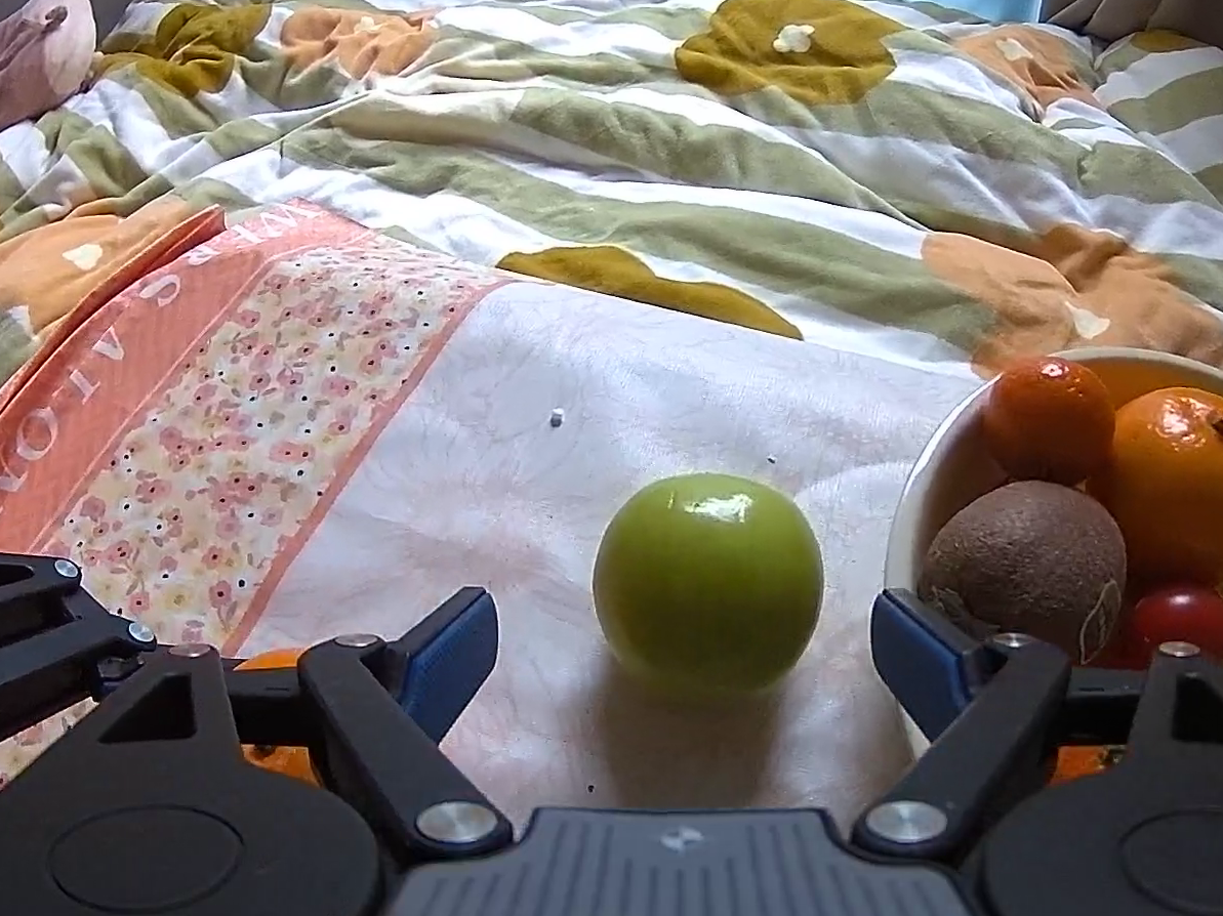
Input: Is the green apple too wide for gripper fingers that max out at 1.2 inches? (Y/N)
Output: Y.
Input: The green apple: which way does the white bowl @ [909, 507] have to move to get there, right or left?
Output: Left.
